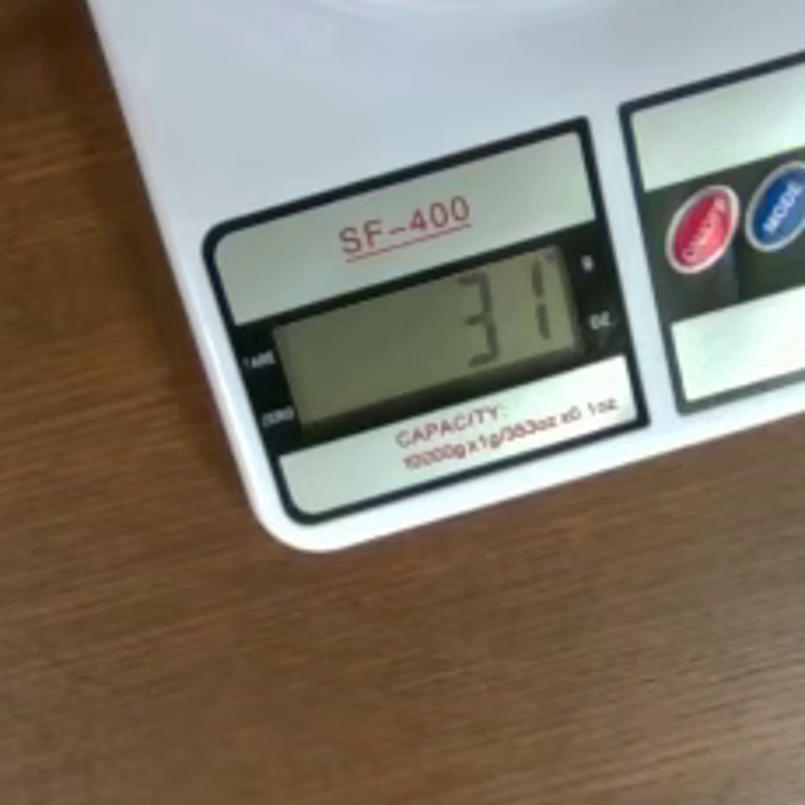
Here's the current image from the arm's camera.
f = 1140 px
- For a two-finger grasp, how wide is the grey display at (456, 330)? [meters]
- The grey display at (456, 330) is approximately 0.017 meters in width.
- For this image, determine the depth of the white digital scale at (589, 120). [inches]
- The white digital scale at (589, 120) appears at a camera distance of 7.5 inches.
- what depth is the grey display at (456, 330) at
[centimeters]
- Relative to the camera, the grey display at (456, 330) sits at a depth of 19.9 centimeters.
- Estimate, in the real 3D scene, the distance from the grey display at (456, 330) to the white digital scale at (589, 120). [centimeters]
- The grey display at (456, 330) and the white digital scale at (589, 120) sit about 4.1 centimeters from each other.
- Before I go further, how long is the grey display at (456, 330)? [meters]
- The maximum extent of the grey display at (456, 330) is roughly 0.051 meters.
